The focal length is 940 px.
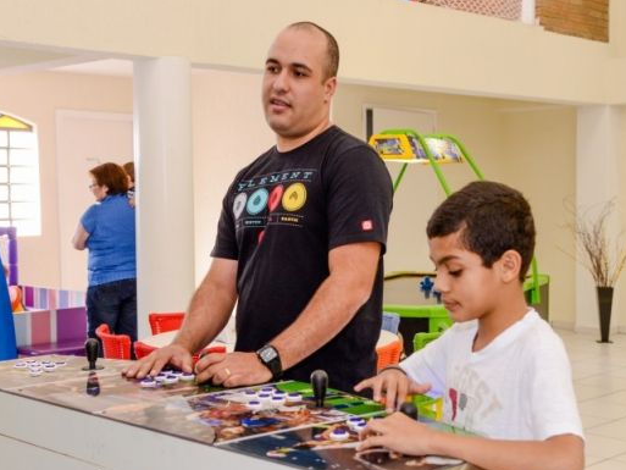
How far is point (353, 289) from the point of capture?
7.08 ft

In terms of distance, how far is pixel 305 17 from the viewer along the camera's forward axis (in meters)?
6.83

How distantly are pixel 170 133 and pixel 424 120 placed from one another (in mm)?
4781

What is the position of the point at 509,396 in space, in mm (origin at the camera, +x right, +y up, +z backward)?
(364, -298, -1738)

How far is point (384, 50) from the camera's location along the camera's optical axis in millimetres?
7454

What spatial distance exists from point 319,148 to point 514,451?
1.10m

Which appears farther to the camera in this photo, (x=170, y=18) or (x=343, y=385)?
(x=170, y=18)

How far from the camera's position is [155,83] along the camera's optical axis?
5.94m

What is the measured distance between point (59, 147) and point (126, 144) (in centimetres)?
93

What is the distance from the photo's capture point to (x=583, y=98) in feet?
32.2

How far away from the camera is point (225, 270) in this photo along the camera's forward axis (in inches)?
102

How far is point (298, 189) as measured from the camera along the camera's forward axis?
231cm

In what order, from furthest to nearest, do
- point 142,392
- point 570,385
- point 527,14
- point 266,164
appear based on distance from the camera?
1. point 527,14
2. point 266,164
3. point 142,392
4. point 570,385

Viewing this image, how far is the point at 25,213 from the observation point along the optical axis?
1016 centimetres

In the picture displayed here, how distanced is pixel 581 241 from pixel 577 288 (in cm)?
53

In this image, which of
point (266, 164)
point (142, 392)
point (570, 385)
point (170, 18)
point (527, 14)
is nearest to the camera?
point (570, 385)

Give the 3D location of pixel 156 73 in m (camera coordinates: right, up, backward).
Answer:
(-0.97, 1.00, -5.93)

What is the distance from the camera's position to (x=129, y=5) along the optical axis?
18.7 feet

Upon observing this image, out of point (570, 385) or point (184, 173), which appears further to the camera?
point (184, 173)

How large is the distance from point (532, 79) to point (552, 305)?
3.25m

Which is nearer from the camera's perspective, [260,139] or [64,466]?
[64,466]

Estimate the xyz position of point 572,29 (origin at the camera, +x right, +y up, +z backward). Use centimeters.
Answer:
(274, 216, -997)

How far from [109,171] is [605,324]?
5.49 metres
